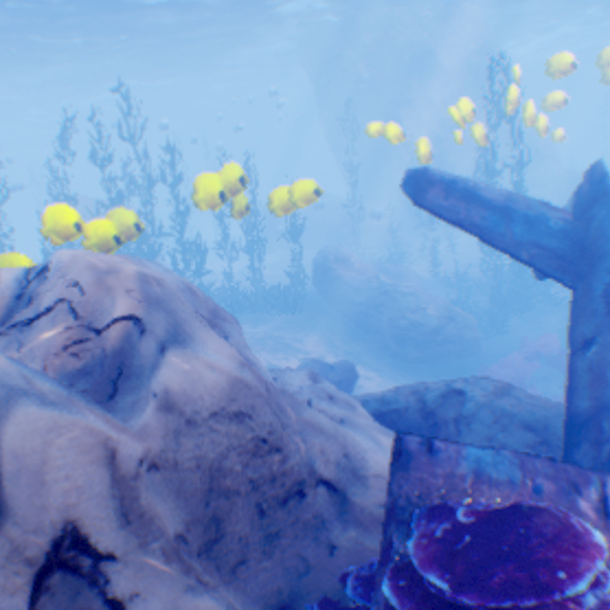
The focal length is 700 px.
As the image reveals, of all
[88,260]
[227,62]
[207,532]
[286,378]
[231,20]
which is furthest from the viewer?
[227,62]

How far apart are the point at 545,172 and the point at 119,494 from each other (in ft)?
126

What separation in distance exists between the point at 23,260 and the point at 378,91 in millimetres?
34425

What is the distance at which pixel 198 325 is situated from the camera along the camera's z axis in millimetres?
6162

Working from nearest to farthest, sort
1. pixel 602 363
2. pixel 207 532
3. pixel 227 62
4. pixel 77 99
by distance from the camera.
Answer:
pixel 207 532 < pixel 602 363 < pixel 227 62 < pixel 77 99

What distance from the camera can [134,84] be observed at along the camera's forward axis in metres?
53.2

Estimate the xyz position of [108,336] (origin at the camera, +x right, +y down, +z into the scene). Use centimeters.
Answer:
(-163, 26, 563)

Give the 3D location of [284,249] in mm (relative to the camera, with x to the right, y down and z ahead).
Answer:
(-1444, -3339, 42005)

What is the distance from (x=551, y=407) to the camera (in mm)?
8856

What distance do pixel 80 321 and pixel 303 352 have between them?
14.4m

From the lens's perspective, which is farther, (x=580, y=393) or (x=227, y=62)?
(x=227, y=62)

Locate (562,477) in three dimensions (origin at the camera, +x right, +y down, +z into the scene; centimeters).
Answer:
(194, 132, 558)

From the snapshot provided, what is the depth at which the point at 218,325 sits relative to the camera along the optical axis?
7380 millimetres

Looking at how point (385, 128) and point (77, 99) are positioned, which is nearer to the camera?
point (385, 128)

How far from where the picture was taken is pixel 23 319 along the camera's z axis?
19.4 feet

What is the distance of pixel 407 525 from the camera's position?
4937 millimetres

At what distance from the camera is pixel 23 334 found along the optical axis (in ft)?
19.2

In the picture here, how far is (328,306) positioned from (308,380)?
656 inches

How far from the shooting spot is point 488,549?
4275 millimetres

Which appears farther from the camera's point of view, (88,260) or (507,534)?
(88,260)

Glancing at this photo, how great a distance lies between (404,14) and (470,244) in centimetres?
1317

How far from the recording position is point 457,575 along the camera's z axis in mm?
4157

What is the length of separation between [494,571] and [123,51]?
136ft
